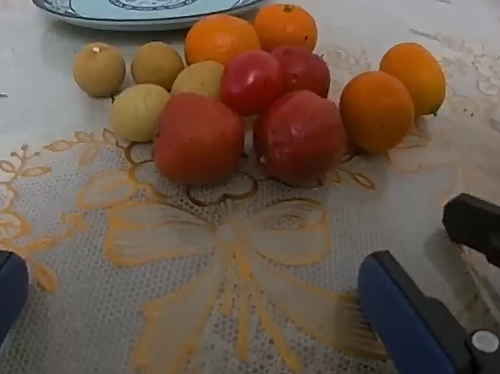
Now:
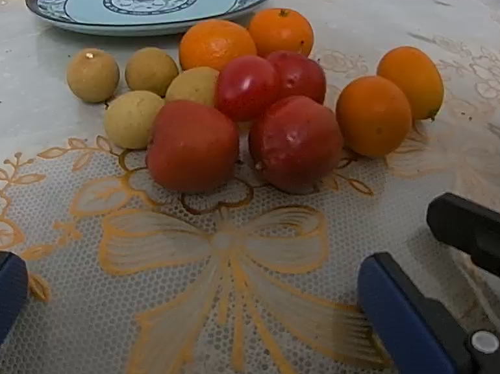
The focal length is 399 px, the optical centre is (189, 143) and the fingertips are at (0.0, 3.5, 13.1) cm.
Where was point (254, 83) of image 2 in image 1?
[259, 78]
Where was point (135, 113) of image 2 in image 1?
[141, 107]
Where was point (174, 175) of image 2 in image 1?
[179, 168]
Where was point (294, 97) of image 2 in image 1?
[298, 92]
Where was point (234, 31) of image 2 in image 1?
[239, 26]
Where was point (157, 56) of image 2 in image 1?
[162, 50]
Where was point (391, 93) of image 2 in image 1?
[394, 88]
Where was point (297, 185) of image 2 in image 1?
[301, 178]
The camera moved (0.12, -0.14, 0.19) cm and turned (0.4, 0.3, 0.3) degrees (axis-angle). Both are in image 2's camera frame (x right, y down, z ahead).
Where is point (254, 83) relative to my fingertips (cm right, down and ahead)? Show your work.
In image 1: (259, 78)
Lens distortion: small
Without the rotation = (259, 78) rotated by (-0.4, -0.3, -0.3) degrees = (256, 81)
Parallax in x = 256 − 254 = 2 px, too small to triangulate
Estimated depth ≈ 13.9 cm
Right of the camera = (x − centre x) × depth ÷ focal length = (254 − 189) × 13.9 ÷ 399 = 2.3 cm
Down from the camera = (y − centre y) × depth ÷ focal length = (83 − 143) × 13.9 ÷ 399 = -2.1 cm
Offset = (right, down, depth) − fingertips = (2.3, -2.1, 13.9) − (0.0, 3.5, 13.1) = (2.3, -5.6, 0.8) cm
Would the fingertips close on that exact spot? no
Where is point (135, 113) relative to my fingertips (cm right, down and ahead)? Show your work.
In image 1: (141, 107)
Lens distortion: small
Without the rotation = (141, 107) rotated by (-0.4, -0.3, -0.3) degrees = (139, 110)
Parallax in x = 139 − 135 = 4 px, too small to triangulate
Estimated depth ≈ 14.9 cm
Right of the camera = (x − centre x) × depth ÷ focal length = (135 − 189) × 14.9 ÷ 399 = -2.0 cm
Down from the camera = (y − centre y) × depth ÷ focal length = (113 − 143) × 14.9 ÷ 399 = -1.1 cm
Offset = (right, down, depth) − fingertips = (-2.0, -1.1, 14.9) − (0.0, 3.5, 13.1) = (-2.0, -4.6, 1.8) cm
Would the fingertips close on that exact spot? no
